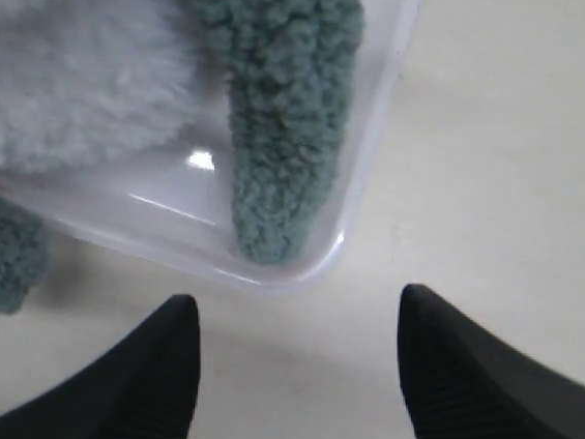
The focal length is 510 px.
> Distance of the point at (26, 175) from camera < 3 inches?
no
> I need the actual distance from the point at (143, 172) to the point at (523, 288), not the on-screen one.
about 6.7 inches
> Is it the point at (550, 140) or the point at (261, 398) that's farther from the camera?
the point at (550, 140)
> What is the direct line distance between the point at (261, 398) and the point at (550, 140)?
about 6.7 inches
